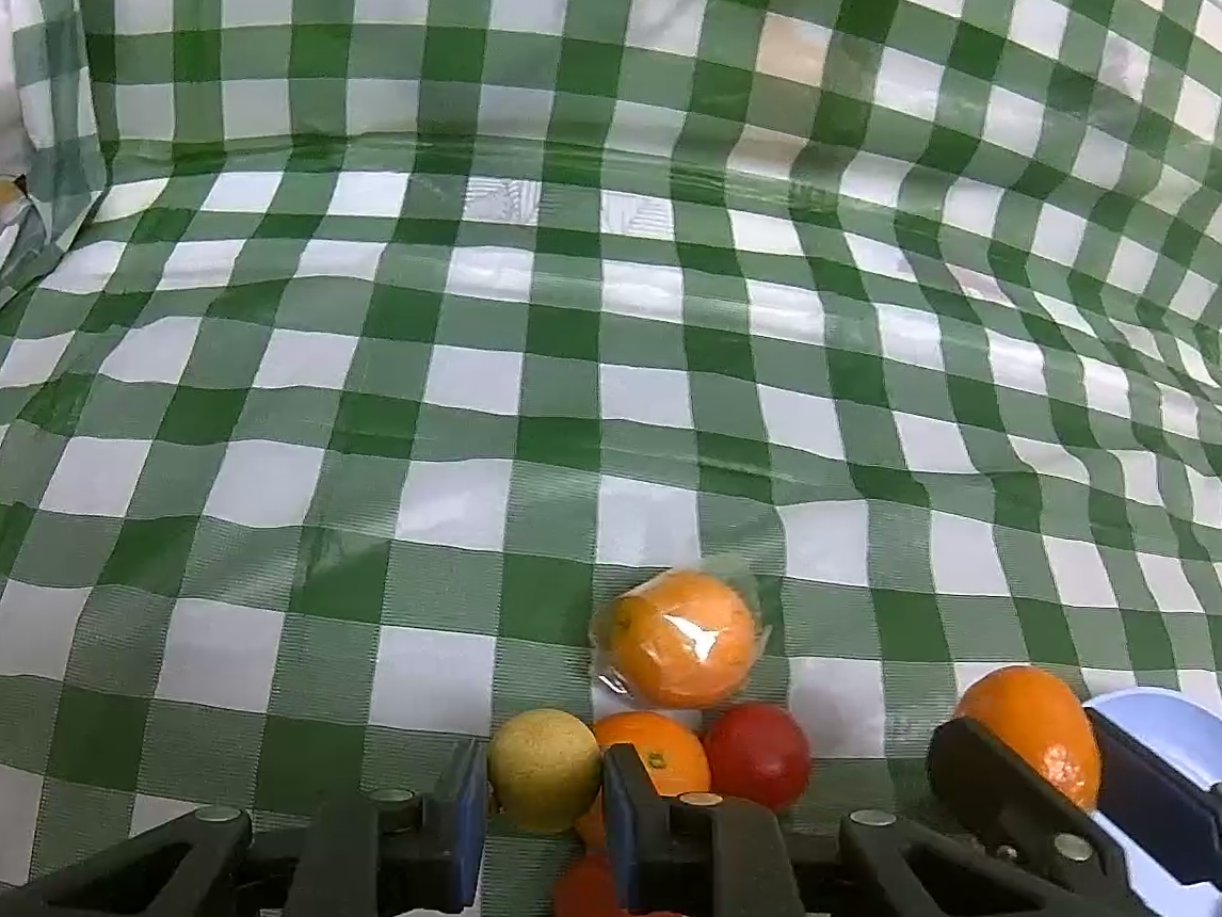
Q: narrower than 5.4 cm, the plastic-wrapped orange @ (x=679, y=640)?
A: Yes
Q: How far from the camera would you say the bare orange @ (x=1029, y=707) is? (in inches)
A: 5.6 in
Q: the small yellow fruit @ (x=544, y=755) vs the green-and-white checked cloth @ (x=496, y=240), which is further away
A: The green-and-white checked cloth
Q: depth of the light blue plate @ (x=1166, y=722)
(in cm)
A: 21.5 cm
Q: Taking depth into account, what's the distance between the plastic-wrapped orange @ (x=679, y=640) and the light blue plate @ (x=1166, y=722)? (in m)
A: 0.189 m
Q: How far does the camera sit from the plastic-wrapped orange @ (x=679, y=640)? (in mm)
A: 202 mm
